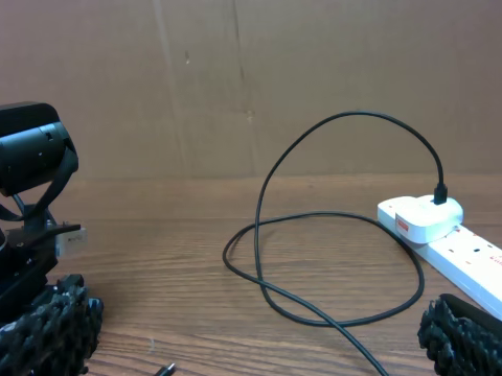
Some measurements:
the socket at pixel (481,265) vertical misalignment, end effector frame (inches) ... down by 5.3
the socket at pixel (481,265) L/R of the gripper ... right
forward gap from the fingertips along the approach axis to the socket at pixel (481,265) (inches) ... 7.8
